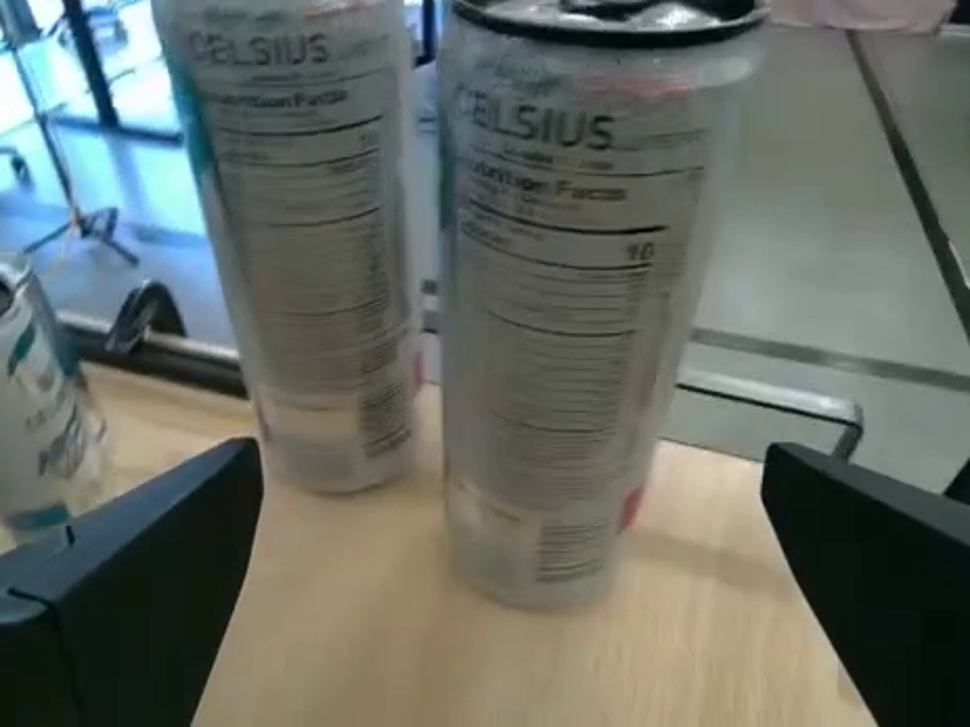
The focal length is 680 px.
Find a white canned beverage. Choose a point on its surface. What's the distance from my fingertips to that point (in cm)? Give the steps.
Where the fingertips would meet: at (532, 466), depth ≈ 10.9 cm
White canned beverage: at (288, 45), depth ≈ 13.6 cm
Ahead = object depth - fingertip depth = 13.6 - 10.9 = 2.7 cm
Right of the fingertips ≈ -4.6 cm
Down from the fingertips ≈ -8.0 cm
Total distance = sqrt(ahead^2 + right^2 + down^2) = sqrt(2.7^2 + (-4.6)^2 + (-8.0)^2) = 9.6 cm
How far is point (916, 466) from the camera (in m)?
1.58
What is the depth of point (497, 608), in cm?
19.9
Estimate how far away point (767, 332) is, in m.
1.96
